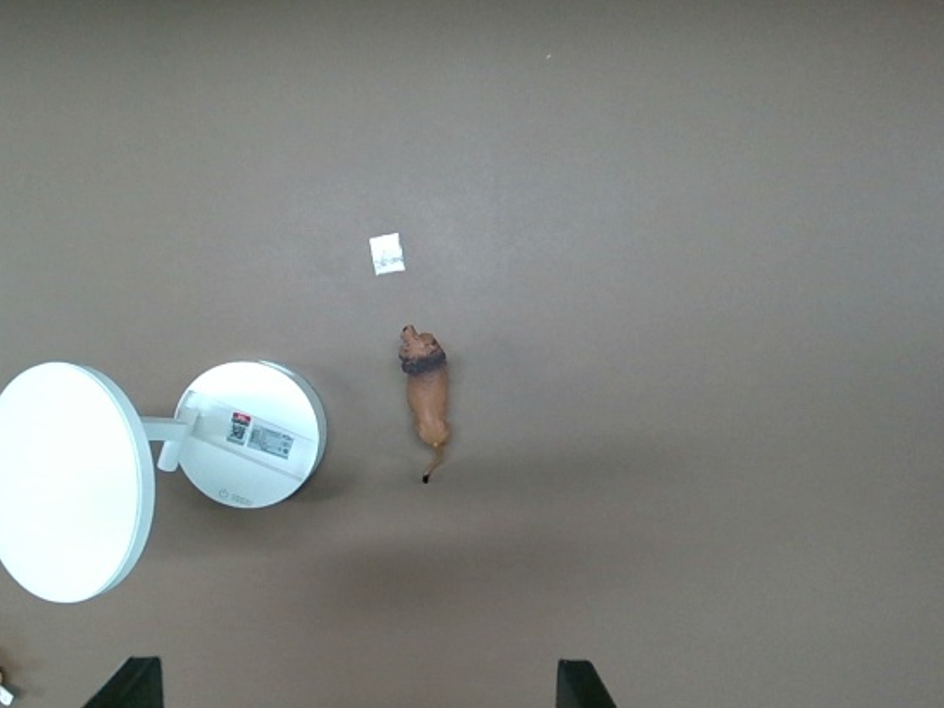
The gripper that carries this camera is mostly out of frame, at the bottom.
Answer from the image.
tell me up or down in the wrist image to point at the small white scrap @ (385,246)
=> Going by the hand-eye camera, the hand must shift toward the small white scrap @ (385,246) up.
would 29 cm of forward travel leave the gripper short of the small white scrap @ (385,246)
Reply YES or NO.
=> YES
